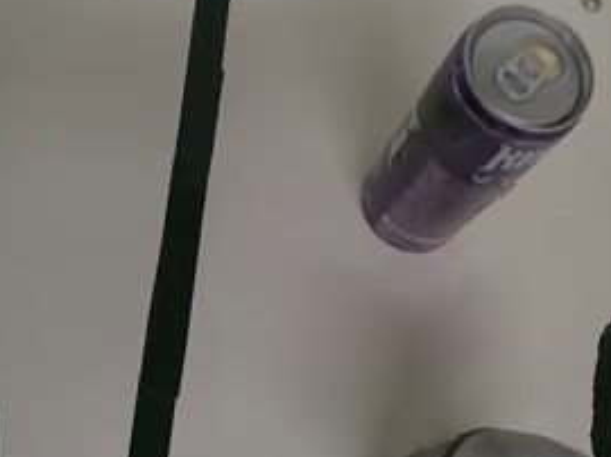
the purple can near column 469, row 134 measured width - 5.3 centimetres
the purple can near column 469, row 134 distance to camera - 34.9 centimetres
